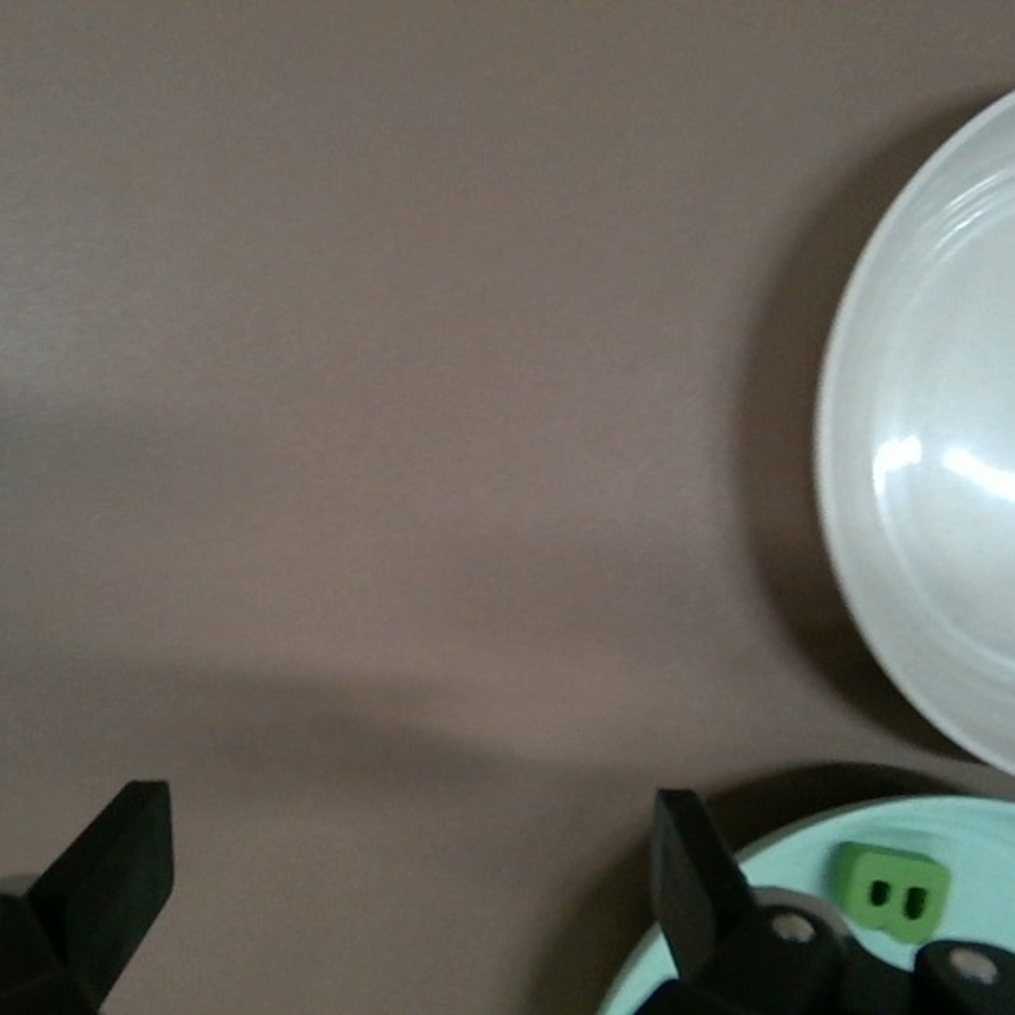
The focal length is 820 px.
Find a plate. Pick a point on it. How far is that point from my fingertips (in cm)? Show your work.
Where the fingertips would meet: pixel (414, 826), depth ≈ 16.4 cm
Plate: pixel (977, 375), depth ≈ 24.1 cm
Forward = object depth − fingertip depth = 24.1 − 16.4 = 7.7 cm
Right of the fingertips ≈ 16.2 cm
Down from the fingertips ≈ -10.4 cm
Distance = √(forward² + right² + down²) = √(7.7² + 16.2² + (-10.4)²) = 20.7 cm
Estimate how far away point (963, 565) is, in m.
0.24
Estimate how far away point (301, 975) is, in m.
0.23
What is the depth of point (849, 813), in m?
0.22
